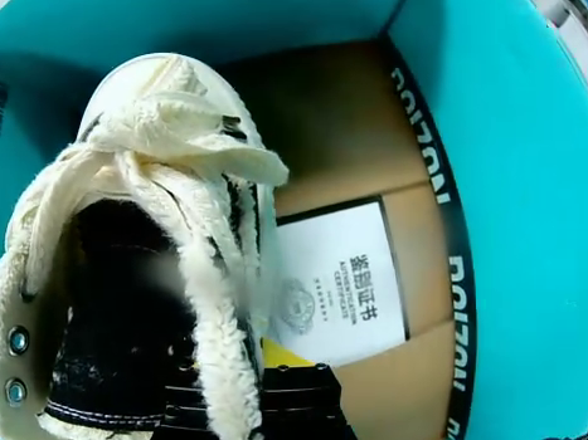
the point at <471, 275> range from camera (cm) = 15
est. distance the point at <387, 52> to the point at <393, 223> (cm) = 15
the point at <398, 254> to the point at <471, 275> dist (cm) = 6
3D distance between the point at <419, 226> and the point at <389, 39> (cm) = 16
depth of the point at <393, 223> (cm) = 19
the point at <419, 226> depth (cm) = 19
deeper of the point at <387, 52> and the point at <409, 47> = point at <387, 52>
